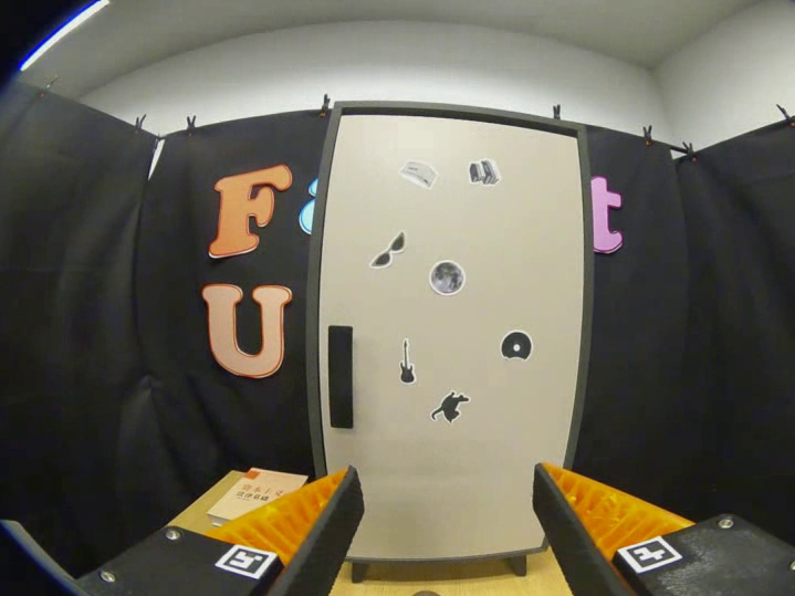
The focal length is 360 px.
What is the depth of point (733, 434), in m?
0.800
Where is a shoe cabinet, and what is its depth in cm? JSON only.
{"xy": [450, 330], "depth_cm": 44.1}
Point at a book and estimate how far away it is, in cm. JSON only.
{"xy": [258, 492], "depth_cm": 65.0}
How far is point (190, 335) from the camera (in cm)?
90.1
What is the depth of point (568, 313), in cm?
45.5
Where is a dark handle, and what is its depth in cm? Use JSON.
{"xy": [341, 377], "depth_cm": 40.2}
